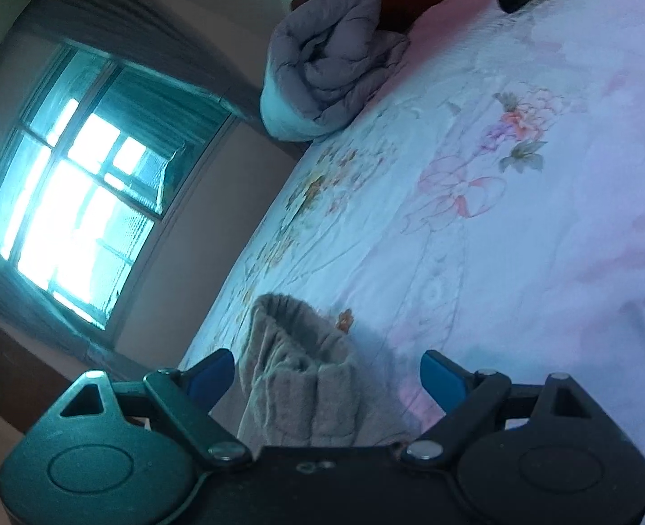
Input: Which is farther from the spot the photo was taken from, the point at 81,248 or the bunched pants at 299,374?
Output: point at 81,248
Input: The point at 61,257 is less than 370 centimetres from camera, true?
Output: yes
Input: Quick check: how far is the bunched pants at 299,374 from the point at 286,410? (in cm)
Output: 2.6
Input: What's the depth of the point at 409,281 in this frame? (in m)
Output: 0.264
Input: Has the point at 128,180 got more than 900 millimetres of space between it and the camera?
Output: yes
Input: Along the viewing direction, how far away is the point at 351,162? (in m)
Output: 0.624
